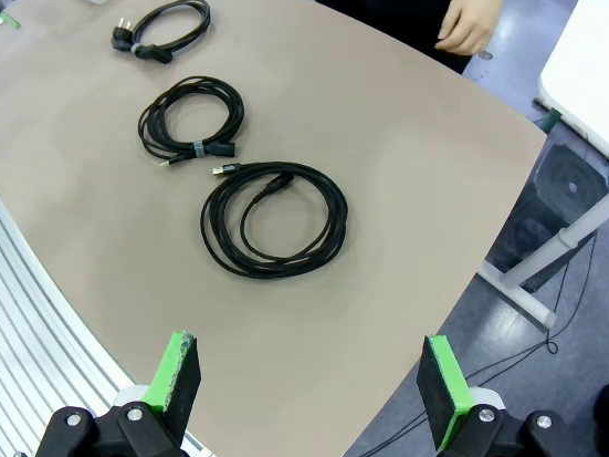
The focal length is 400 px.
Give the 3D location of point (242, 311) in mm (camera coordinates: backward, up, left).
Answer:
(-423, -89, 66)

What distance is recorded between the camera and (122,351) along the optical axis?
40.6 cm

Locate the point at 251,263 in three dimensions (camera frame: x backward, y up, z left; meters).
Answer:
(-0.430, -0.038, 0.057)

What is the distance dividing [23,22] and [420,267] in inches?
38.13

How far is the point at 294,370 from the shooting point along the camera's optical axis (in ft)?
1.303

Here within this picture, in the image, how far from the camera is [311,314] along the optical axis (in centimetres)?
42.0

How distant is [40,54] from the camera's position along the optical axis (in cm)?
61.9

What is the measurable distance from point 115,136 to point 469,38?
530 mm

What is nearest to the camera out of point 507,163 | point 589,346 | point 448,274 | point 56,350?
point 448,274

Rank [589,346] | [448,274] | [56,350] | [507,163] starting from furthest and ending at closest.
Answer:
[589,346] > [56,350] > [507,163] > [448,274]

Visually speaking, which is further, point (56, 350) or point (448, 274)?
point (56, 350)

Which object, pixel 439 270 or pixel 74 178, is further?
pixel 74 178

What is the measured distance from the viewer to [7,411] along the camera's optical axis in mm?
500

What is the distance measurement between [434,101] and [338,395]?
16.01 inches

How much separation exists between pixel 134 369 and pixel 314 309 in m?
0.212

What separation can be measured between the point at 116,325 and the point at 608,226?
67.07 inches

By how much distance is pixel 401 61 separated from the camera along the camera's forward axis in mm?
561

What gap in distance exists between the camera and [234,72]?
1.833ft

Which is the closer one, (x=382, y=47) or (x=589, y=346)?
(x=382, y=47)

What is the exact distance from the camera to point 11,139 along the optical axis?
53.7cm

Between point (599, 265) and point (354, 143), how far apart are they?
1325mm

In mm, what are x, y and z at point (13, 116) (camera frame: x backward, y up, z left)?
(-557, 198, 511)

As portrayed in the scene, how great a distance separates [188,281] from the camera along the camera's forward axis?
438 mm
